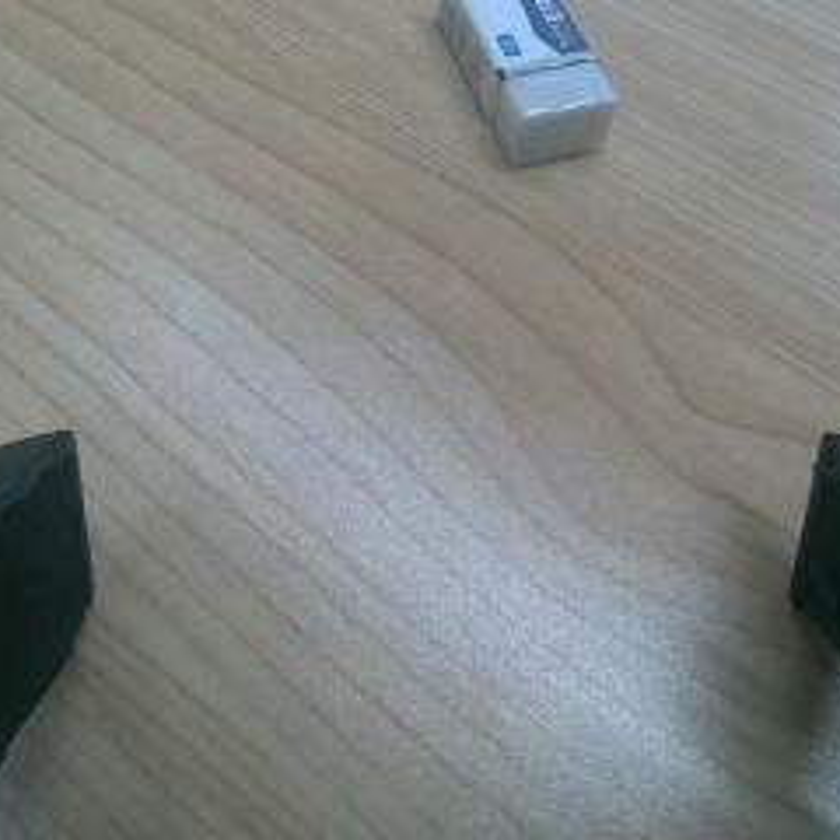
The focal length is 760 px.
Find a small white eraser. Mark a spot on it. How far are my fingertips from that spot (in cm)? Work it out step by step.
Where the fingertips would meet: at (433, 463), depth ≈ 11.2 cm
Small white eraser: at (547, 96), depth ≈ 12.4 cm
Ahead = object depth - fingertip depth = 12.4 - 11.2 = 1.2 cm
Right of the fingertips ≈ 2.0 cm
Down from the fingertips ≈ -5.9 cm
Straight-line distance = sqrt(ahead^2 + right^2 + down^2) = sqrt(1.2^2 + 2.0^2 + (-5.9)^2) = 6.3 cm
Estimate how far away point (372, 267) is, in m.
0.122
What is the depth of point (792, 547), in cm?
10.1
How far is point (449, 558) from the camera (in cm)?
10.0
